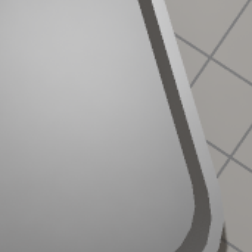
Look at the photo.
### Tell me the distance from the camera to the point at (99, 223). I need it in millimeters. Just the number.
393

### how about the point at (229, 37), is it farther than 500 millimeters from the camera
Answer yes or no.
no

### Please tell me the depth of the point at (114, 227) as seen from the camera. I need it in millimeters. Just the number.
393

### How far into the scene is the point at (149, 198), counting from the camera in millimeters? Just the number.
394

